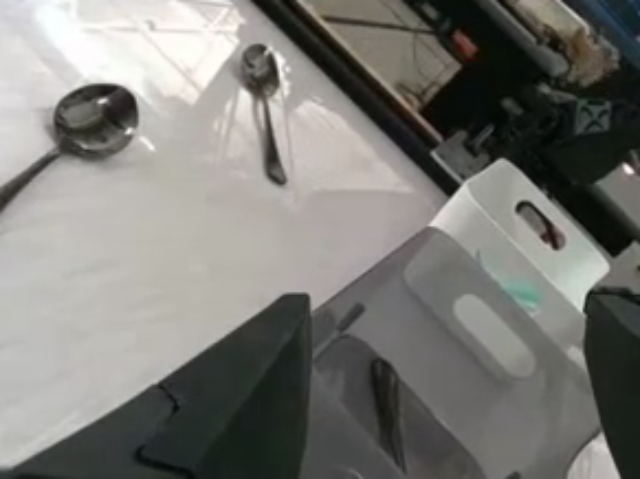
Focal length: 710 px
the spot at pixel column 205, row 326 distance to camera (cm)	34.8
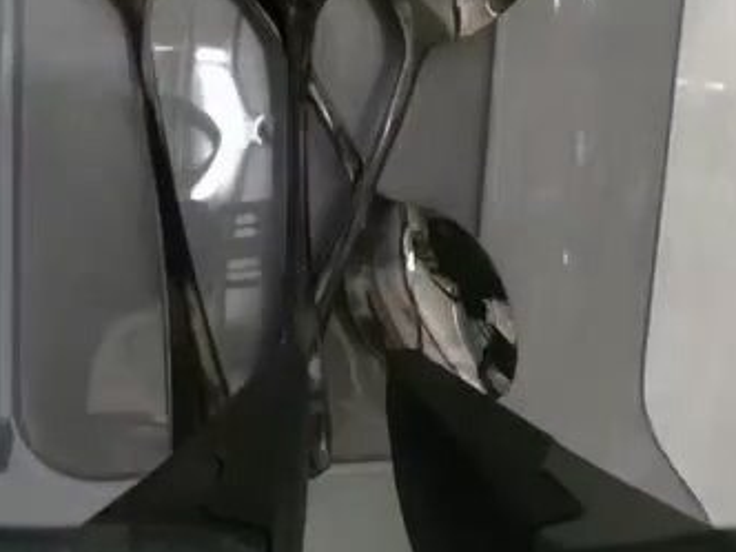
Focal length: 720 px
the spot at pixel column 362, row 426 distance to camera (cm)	19.1
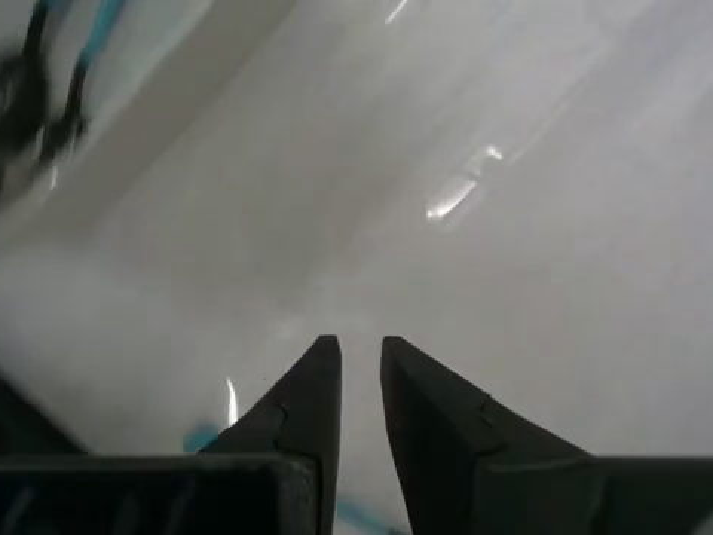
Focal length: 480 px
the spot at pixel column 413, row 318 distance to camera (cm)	20.1
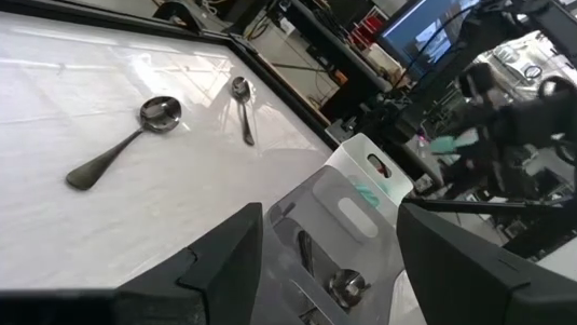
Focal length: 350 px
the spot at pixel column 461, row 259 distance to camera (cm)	7.0
